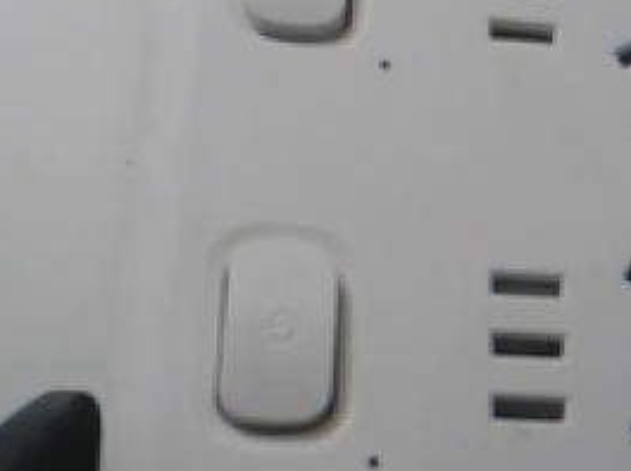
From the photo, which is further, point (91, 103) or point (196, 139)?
point (91, 103)

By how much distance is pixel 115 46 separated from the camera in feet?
0.509

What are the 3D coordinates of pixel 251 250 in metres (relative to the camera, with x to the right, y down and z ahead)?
(-0.006, 0.002, 0.120)

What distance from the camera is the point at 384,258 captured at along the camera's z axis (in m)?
0.120

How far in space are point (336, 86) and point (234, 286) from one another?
0.024m

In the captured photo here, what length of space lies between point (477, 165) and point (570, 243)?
0.013 meters

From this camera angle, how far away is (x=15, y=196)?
149 mm

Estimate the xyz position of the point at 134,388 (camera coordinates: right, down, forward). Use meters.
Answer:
(-0.017, 0.015, 0.116)

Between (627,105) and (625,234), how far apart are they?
0.015m

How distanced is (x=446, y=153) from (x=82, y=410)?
4.5 cm

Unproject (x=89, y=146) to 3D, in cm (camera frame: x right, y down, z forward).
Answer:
(-2.8, -1.1, 15.1)

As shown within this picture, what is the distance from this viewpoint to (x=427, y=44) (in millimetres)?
128

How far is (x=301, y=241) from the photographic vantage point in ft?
0.394

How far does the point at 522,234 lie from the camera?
4.79 inches

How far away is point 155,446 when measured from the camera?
0.114m

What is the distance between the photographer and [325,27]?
0.419 feet

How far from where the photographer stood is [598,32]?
0.426 feet

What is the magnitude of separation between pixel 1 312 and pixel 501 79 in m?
0.065

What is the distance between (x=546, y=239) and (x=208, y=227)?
35 millimetres

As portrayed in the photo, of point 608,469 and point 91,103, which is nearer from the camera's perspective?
point 608,469

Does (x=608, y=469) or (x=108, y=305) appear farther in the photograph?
(x=108, y=305)
